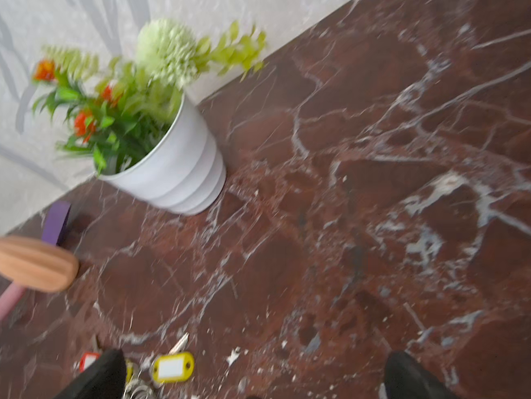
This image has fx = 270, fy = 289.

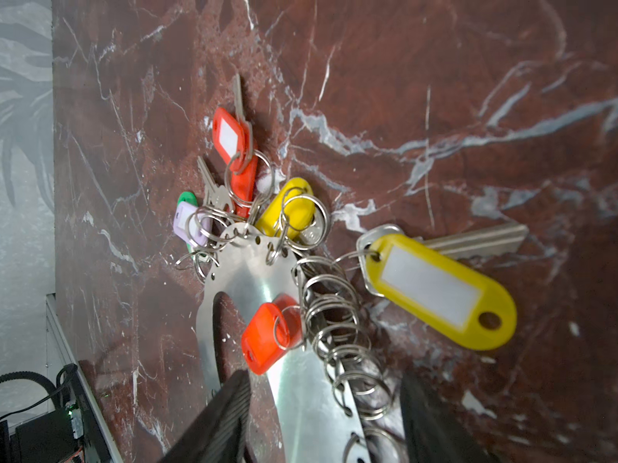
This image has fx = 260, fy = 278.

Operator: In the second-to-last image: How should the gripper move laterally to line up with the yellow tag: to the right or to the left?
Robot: left
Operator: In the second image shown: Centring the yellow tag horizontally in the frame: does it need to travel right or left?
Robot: left
